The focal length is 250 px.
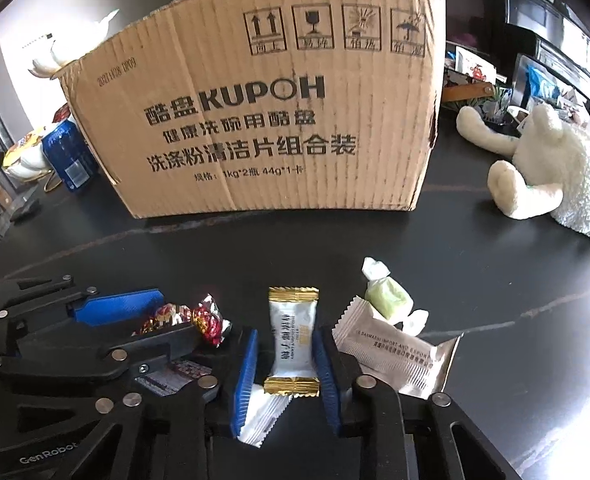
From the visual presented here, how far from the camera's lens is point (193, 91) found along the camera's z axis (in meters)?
0.11

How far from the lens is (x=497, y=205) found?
0.16 metres

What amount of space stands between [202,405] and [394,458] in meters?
0.05

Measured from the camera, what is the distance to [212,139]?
134 mm

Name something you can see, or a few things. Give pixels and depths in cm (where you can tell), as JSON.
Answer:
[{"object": "beige packet", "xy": [389, 352], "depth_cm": 9.2}, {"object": "green candy", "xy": [387, 299], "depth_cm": 12.2}, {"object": "white plush toy", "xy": [550, 166]}, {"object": "white packet", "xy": [261, 419], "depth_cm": 9.5}, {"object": "blue can", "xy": [69, 154]}]

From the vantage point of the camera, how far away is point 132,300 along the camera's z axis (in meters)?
0.12

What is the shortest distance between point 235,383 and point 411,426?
0.195 feet

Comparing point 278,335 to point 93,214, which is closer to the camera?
point 278,335

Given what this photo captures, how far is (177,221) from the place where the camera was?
19.3cm

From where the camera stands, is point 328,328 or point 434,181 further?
point 434,181

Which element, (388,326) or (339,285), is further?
(339,285)

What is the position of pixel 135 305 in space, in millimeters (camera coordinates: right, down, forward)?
(-95, 37, 126)

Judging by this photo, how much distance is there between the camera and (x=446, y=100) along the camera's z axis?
254mm

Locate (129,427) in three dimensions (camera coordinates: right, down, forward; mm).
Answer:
(-45, 50, 44)

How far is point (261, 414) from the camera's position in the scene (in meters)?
0.10

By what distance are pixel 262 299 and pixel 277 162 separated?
3.14 inches

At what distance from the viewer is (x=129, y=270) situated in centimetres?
16.7

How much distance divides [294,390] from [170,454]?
0.239 ft
